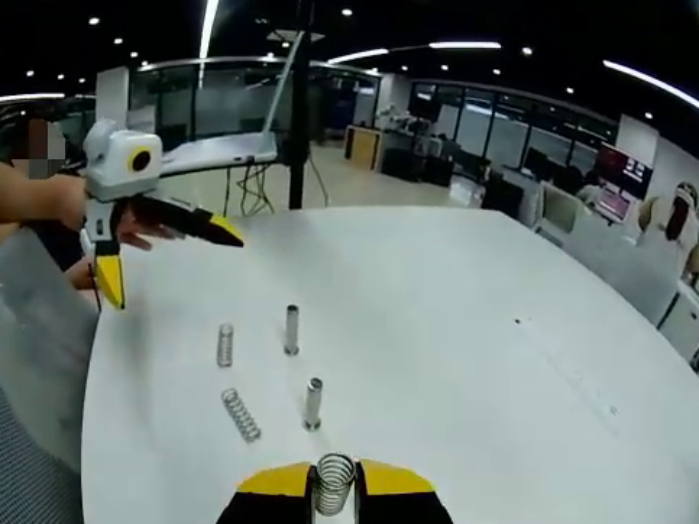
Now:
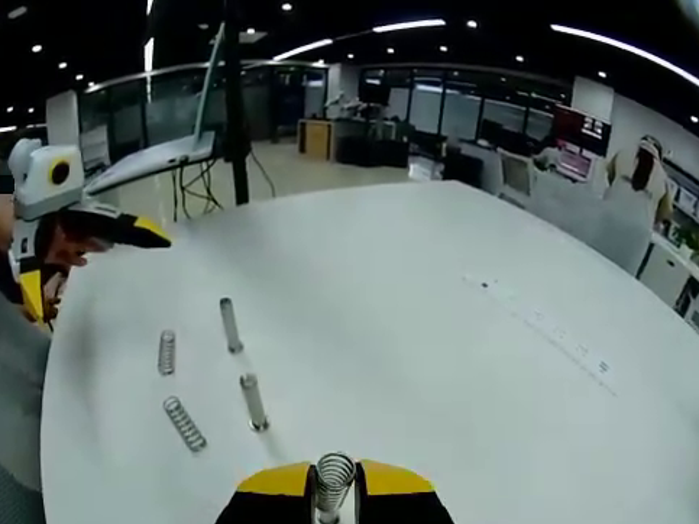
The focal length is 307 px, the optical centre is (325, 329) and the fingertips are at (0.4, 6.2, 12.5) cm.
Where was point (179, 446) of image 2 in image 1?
[234, 435]
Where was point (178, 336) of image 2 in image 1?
[236, 331]
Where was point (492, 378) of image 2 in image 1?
[515, 409]
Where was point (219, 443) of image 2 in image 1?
[271, 436]
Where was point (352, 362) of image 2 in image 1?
[396, 377]
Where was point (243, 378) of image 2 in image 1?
[312, 381]
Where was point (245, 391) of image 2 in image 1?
[310, 393]
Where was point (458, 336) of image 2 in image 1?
[490, 367]
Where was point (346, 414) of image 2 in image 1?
[387, 423]
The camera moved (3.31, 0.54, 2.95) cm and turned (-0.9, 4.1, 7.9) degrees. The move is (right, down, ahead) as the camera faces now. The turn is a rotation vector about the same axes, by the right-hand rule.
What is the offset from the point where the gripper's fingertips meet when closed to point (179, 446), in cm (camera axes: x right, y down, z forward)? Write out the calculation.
Match in image 1: (234, 435)
Lens distortion: too large to triangulate
Depth ≈ 21.0 cm
Right of the camera ≈ -11.5 cm
Down from the camera ≈ 9.2 cm
From the fingertips = (right, down, depth) - fingertips = (-11.5, 9.2, 21.0) - (0.4, 6.2, 12.5) = (-11.9, 3.0, 8.5) cm
Between the fingers? no
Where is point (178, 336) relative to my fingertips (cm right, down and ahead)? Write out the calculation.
Match in image 1: (236, 331)
Lens distortion: too large to triangulate
Depth ≈ 30.6 cm
Right of the camera ≈ -15.9 cm
Down from the camera ≈ 0.8 cm
From the fingertips = (right, down, depth) - fingertips = (-15.9, 0.8, 30.6) - (0.4, 6.2, 12.5) = (-16.3, -5.4, 18.1) cm
Between the fingers? no
